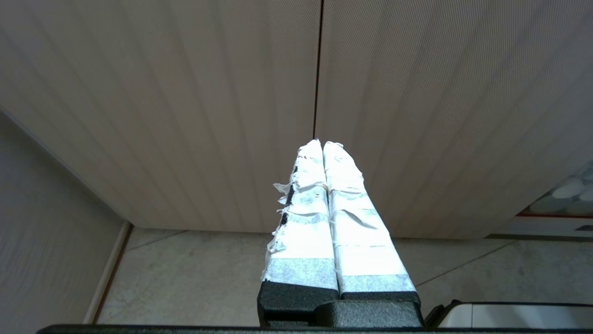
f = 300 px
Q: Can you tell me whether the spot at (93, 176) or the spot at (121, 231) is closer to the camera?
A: the spot at (93, 176)
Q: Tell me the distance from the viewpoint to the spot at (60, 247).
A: roughly 57.5 centimetres
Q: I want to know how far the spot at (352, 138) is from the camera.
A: roughly 42.0 centimetres
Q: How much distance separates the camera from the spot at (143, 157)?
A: roughly 47.8 centimetres
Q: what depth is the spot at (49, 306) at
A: roughly 55.4 centimetres
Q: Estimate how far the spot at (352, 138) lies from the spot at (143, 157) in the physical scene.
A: roughly 32.8 centimetres
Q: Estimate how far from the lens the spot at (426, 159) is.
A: roughly 45.9 centimetres
